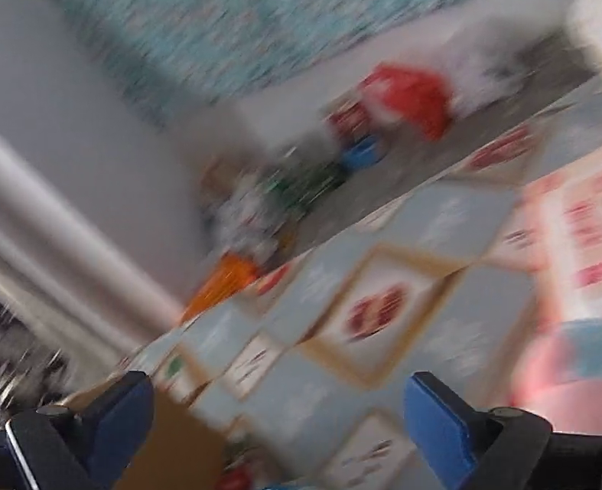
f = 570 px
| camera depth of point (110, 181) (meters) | 1.80 |
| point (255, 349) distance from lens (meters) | 0.60 |
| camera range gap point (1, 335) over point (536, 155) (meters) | 1.43 |
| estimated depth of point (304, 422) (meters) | 0.46 |
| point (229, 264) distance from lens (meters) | 1.84 |
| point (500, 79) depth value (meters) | 1.62 |
